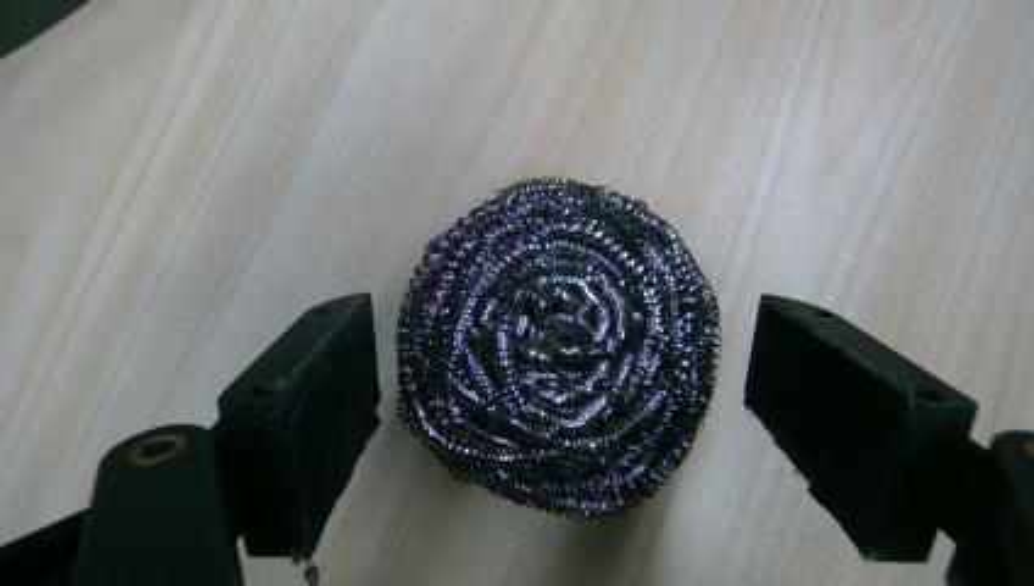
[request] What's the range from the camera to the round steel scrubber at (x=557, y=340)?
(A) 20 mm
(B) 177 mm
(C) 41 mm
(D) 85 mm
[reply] (D)
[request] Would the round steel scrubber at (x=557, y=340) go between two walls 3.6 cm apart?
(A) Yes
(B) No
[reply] (B)
